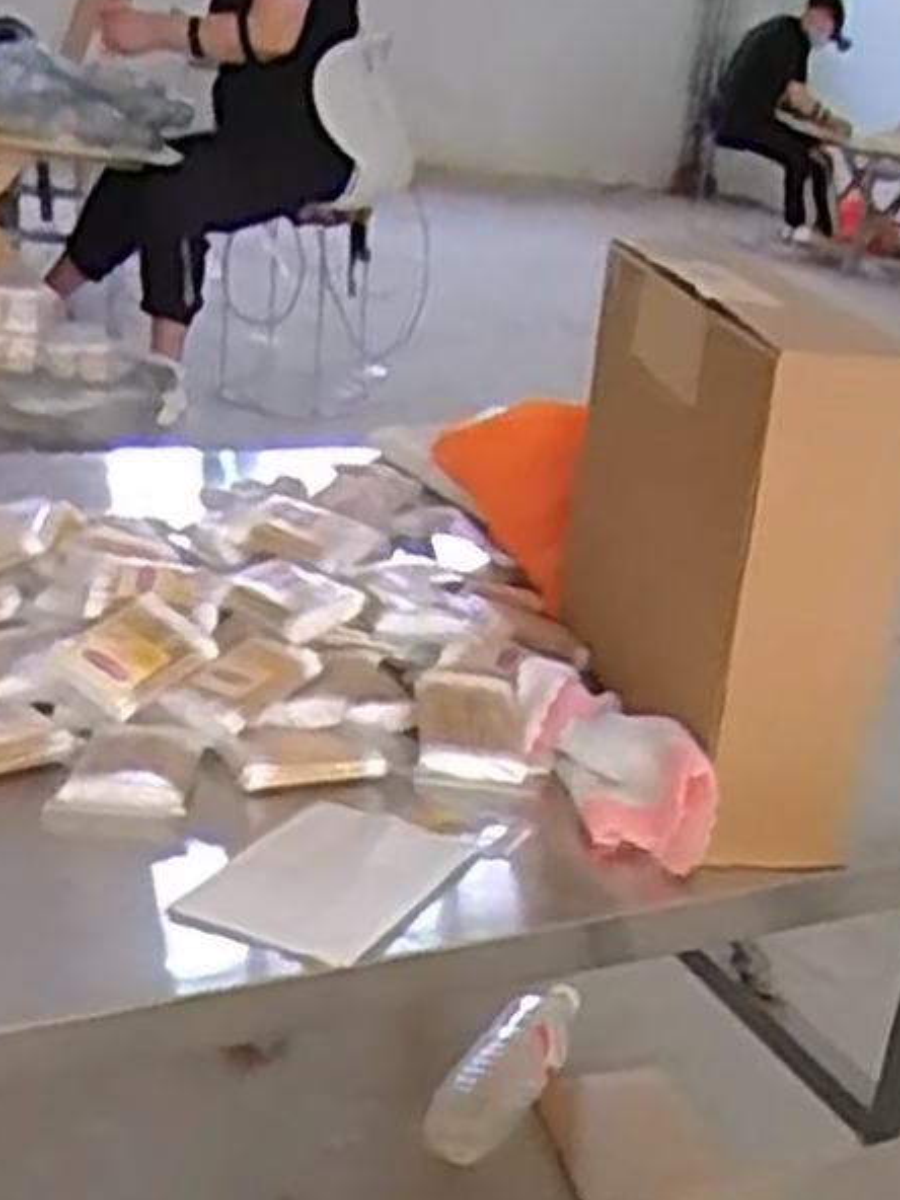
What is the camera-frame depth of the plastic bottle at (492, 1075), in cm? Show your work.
Edge pixels: (576, 990), (435, 1157)
Physical size across the line of sight ≈ 18.5 cm
Size in the image = sqrt((576 - 435)^2 + (1157 - 990)^2) = 219 px
Focal length ≈ 1550 px
Distance from the camera = focal length * physical size / size in the image = 1550 * 18.5 / 219 = 130.9 cm
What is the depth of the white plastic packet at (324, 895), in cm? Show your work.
Edge pixels: (169, 911), (479, 850)
Physical size across the line of sight ≈ 14.6 cm
Size in the image = sqrt((479 - 169)^2 + (911 - 850)^2) = 316 px
Distance from the camera = focal length * physical size / size in the image = 1550 * 14.6 / 316 = 71.6 cm
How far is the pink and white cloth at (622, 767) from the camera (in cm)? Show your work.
Edge pixels: (528, 740), (717, 816)
Physical size across the line of sight ≈ 10.6 cm
Size in the image = sqrt((717 - 528)^2 + (816 - 740)^2) = 204 px
Distance from the camera = focal length * physical size / size in the image = 1550 * 10.6 / 204 = 80.5 cm
